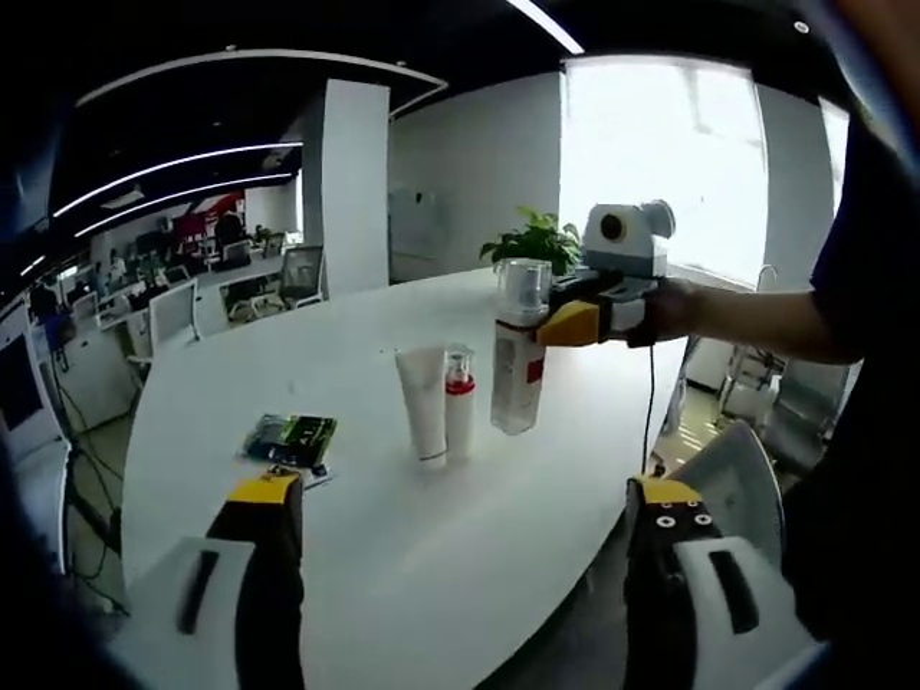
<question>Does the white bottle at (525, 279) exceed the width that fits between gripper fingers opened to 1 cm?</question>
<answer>yes</answer>
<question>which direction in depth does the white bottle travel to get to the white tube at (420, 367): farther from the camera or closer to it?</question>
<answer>farther</answer>
